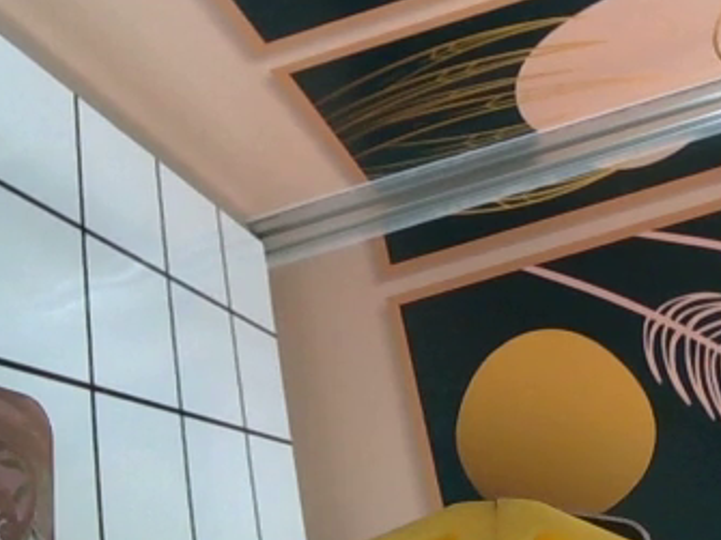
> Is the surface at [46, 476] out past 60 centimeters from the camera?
no
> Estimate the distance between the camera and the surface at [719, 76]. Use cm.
77.6 centimeters
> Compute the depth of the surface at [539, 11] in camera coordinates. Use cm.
64.2 centimeters
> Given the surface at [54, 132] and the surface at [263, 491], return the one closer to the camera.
the surface at [54, 132]
